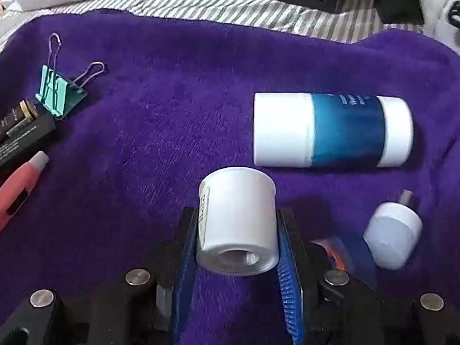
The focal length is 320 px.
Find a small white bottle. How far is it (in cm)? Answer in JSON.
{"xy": [236, 229], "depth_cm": 10.1}
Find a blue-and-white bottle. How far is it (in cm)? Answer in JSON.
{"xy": [331, 129], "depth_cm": 13.6}
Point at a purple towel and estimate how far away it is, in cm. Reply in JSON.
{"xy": [180, 105], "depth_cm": 19.2}
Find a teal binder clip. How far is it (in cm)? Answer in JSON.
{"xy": [58, 90], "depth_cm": 18.9}
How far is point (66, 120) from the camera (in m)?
0.191
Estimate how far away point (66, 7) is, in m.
0.308
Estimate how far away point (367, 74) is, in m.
0.167
